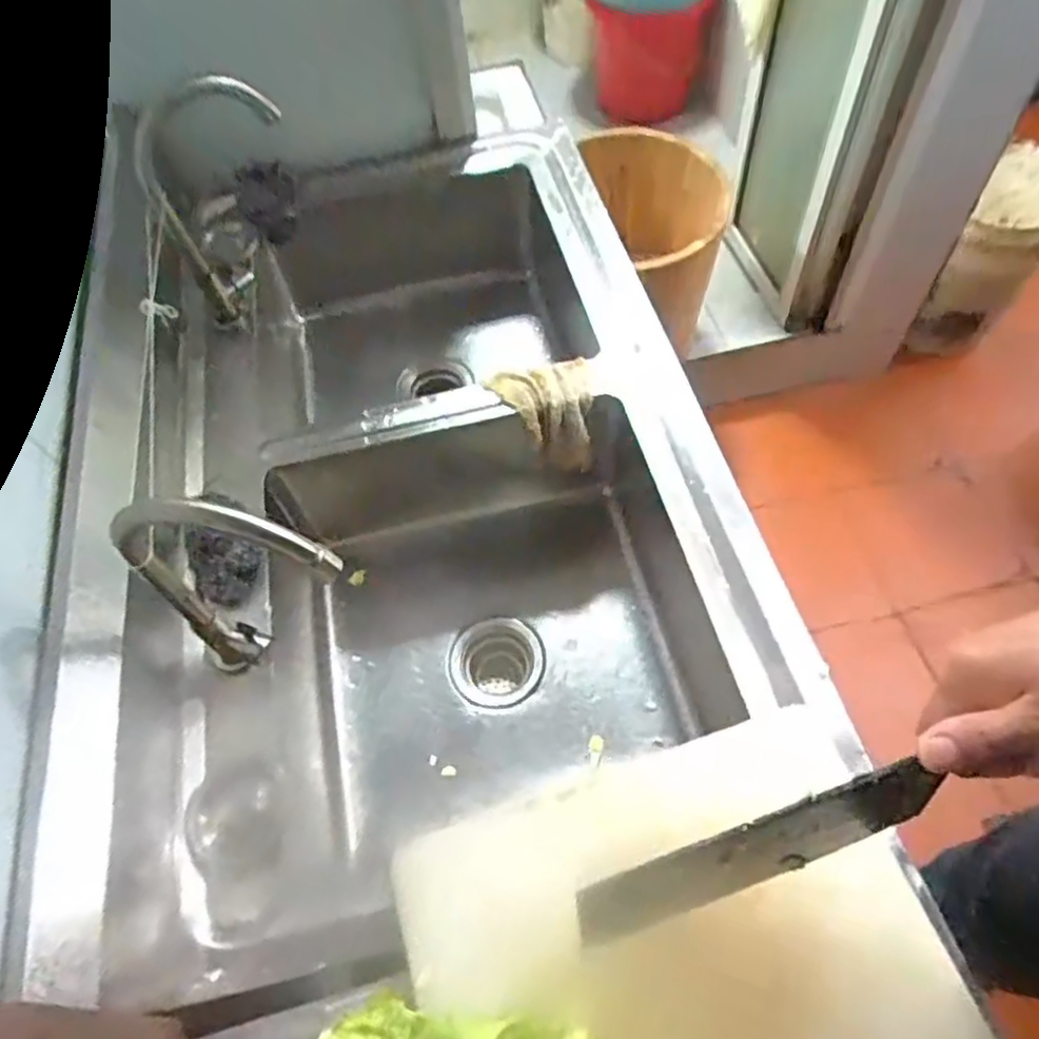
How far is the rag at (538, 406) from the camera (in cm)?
78.0
